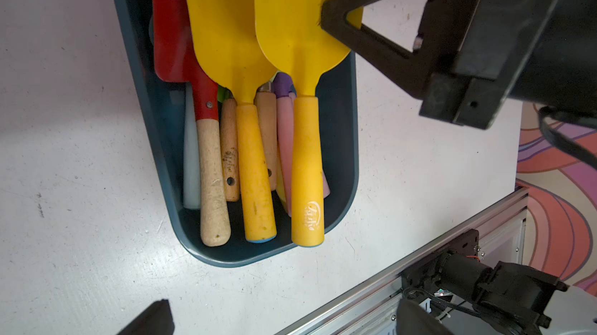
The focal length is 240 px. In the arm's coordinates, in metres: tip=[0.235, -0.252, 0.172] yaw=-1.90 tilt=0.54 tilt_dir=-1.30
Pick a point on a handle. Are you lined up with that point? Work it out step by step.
Handle: at (258, 207)
Going straight down, the gripper lands at: (225, 231)
Offset right in the picture ≈ 0.024 m
Offset up in the picture ≈ 0.016 m
Picture right, in the arm's axes = (cos(yaw), sin(yaw)) = (cos(-1.90), sin(-1.90)) = (-0.323, -0.946)
Picture up, in the arm's axes = (-sin(yaw), cos(yaw)) = (0.946, -0.323)
Move = offset right × picture right + offset up × picture up = 0.024 × (-0.323, -0.946) + 0.016 × (0.946, -0.323) = (0.007, -0.028) m
Goal = tip + move = (0.235, -0.252) + (0.007, -0.028) = (0.242, -0.280) m
Distance to move = √(0.007² + (-0.028)²) = 0.029 m
Lined up (within 0.02 m)? 0.029 ≥ 0.02, so no
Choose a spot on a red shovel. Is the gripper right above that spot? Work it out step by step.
Red shovel: at (177, 66)
Going straight down, the gripper lands at: (225, 231)
Offset right in the picture ≈ -0.023 m
Offset up in the picture ≈ 0.113 m
Picture right, in the arm's axes = (cos(yaw), sin(yaw)) = (cos(-1.90), sin(-1.90)) = (-0.323, -0.946)
Picture up, in the arm's axes = (-sin(yaw), cos(yaw)) = (0.946, -0.323)
Move = offset right × picture right + offset up × picture up = -0.023 × (-0.323, -0.946) + 0.113 × (0.946, -0.323) = (0.114, -0.015) m
Goal = tip + move = (0.235, -0.252) + (0.114, -0.015) = (0.349, -0.267) m
Distance to move = √(0.114² + (-0.015)²) = 0.115 m
Lined up (within 0.02 m)? 0.115 ≥ 0.02, so no
